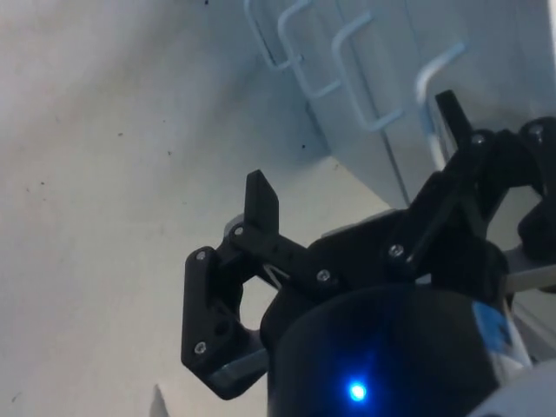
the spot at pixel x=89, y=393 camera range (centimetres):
61.6
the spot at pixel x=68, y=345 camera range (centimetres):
57.4
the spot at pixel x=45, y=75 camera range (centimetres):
44.2
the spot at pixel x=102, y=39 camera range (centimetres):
44.6
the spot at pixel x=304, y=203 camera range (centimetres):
60.2
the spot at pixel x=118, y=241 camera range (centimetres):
53.7
